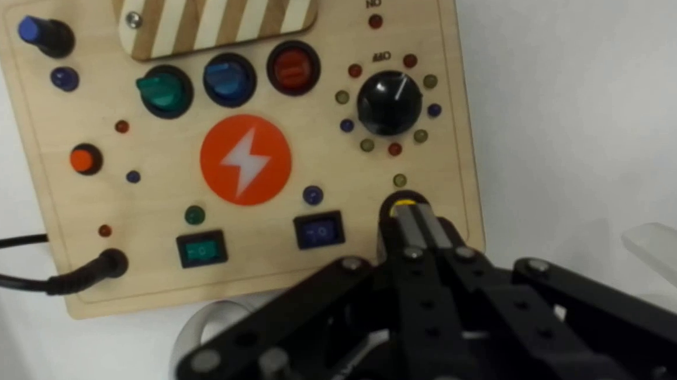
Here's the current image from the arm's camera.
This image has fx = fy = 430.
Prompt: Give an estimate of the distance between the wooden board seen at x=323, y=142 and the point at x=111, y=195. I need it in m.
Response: Around 0.099 m.

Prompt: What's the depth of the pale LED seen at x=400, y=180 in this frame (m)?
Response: It's roughly 0.186 m from the lens.

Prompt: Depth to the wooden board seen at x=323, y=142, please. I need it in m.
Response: Roughly 0.185 m from the viewpoint.

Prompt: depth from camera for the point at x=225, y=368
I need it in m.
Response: I'd estimate 0.084 m.

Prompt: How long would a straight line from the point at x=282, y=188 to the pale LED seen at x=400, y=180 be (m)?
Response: Just about 0.052 m.

